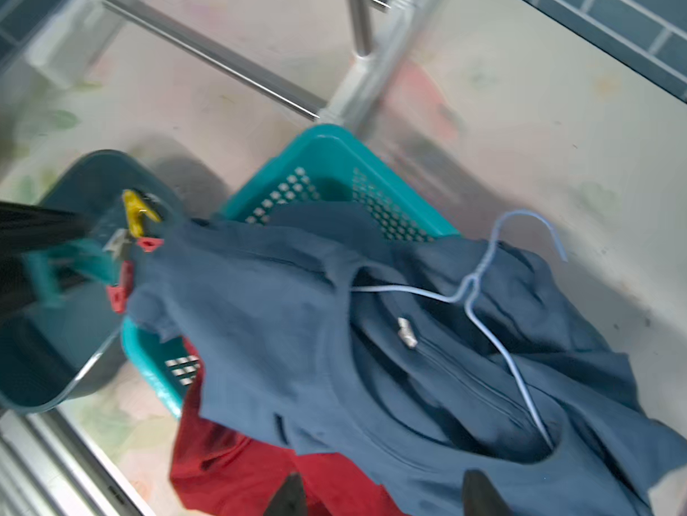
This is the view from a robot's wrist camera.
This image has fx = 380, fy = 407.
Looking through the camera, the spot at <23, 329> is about 465 mm away.
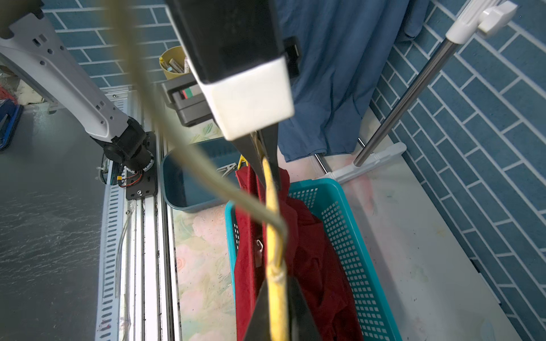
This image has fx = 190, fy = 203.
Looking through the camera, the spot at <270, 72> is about 70 mm away.
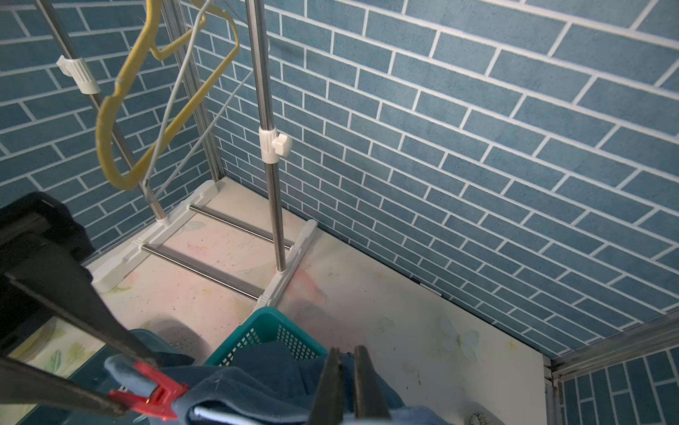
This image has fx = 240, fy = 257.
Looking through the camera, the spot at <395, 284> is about 708 mm away.
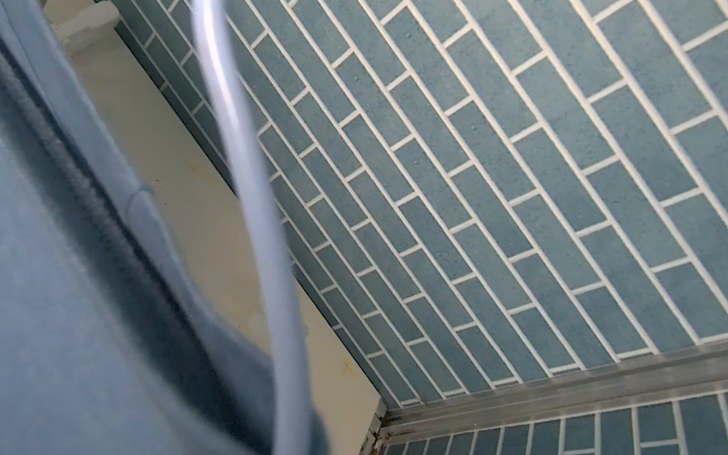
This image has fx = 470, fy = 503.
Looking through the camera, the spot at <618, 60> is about 509 mm away.
